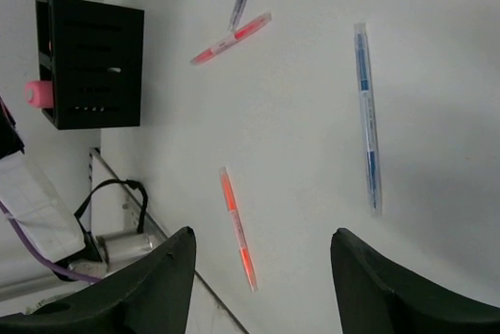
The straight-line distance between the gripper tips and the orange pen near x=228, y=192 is three hundred nineteen millimetres.
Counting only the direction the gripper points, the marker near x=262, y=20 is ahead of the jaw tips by two hundred ninety-two millimetres.
